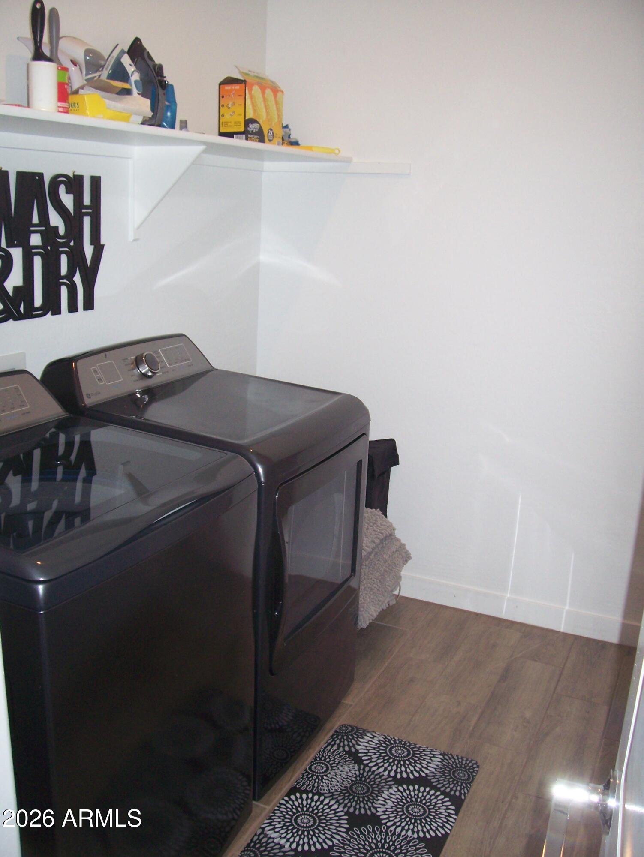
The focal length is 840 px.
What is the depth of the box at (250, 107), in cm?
256.0
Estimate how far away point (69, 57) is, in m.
2.184
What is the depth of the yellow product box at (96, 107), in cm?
194.6
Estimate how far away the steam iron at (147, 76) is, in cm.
225.5
